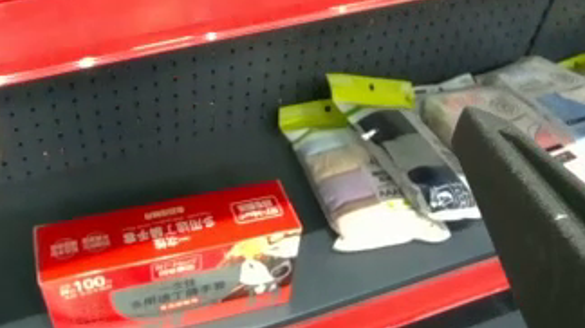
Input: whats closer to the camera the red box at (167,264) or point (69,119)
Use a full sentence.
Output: Between point (69,119) and the red box at (167,264), the nearer to the camera turns out to be the red box at (167,264).
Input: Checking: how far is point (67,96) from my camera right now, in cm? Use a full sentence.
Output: The camera is separated from point (67,96) by 63.2 cm.
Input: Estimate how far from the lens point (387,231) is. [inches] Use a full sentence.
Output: Point (387,231) appears at a camera distance of 26.1 in.
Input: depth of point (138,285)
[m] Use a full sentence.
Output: From where the picture was taken, point (138,285) is about 0.497 m away.
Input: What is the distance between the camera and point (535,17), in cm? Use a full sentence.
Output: The range from the camera to point (535,17) is 90.4 cm.
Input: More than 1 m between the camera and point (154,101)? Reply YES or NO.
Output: NO
